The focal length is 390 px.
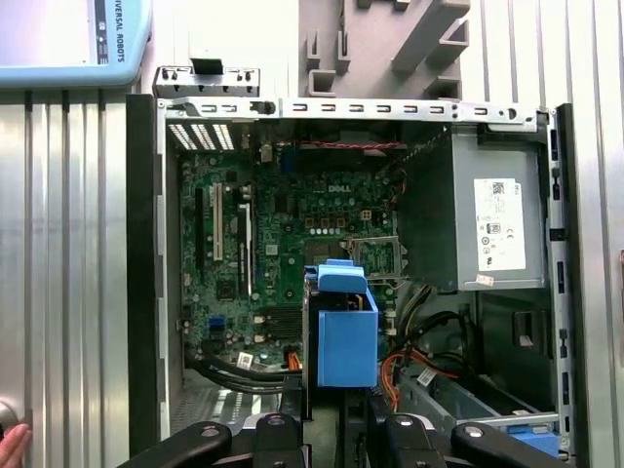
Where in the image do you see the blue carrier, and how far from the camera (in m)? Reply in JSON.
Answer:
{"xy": [343, 336], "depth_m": 0.123}

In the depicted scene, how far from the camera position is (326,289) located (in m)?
0.131

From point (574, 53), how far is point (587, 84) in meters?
0.045

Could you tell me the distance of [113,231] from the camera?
0.441 m

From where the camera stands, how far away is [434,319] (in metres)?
0.448

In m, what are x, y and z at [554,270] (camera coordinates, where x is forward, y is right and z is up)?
(0.318, 0.202, -0.027)

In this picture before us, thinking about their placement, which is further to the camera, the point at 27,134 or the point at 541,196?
the point at 27,134

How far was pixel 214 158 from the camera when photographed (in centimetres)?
43.9

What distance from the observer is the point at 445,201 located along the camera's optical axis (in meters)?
0.338

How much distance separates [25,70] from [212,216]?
0.820 feet

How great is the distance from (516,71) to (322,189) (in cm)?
31.1

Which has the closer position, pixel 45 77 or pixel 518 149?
pixel 518 149

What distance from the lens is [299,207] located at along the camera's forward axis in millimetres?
448

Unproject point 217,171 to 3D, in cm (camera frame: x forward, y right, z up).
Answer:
(43.9, -10.7, 7.7)

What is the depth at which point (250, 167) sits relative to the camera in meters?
0.443

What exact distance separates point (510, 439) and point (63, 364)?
0.475 m

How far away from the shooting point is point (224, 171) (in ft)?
1.443

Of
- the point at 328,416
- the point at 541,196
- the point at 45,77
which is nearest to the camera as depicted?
the point at 328,416
